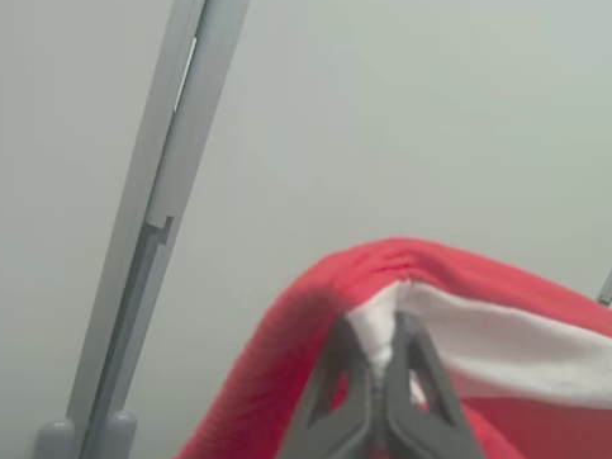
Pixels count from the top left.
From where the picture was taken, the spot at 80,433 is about 74.2 centimeters away.
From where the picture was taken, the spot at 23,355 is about 67.1 centimeters away.
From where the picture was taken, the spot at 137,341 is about 74.1 centimeters away.
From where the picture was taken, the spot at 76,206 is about 64.7 centimeters away.
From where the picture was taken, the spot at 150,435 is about 80.0 centimeters away.
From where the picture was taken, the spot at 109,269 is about 69.0 centimeters away.
